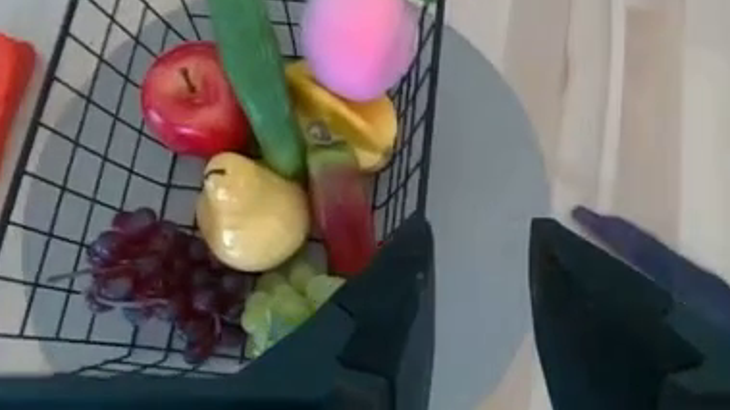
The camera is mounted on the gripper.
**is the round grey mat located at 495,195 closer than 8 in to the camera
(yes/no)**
no

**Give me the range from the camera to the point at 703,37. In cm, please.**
47.7 cm, roughly.

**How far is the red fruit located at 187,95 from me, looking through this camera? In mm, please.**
The depth is 411 mm.

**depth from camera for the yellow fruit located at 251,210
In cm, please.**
The yellow fruit located at 251,210 sits about 39.0 cm away.

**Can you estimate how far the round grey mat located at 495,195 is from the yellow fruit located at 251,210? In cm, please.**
Around 17.9 cm, point to point.

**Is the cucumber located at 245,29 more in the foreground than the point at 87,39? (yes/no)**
yes

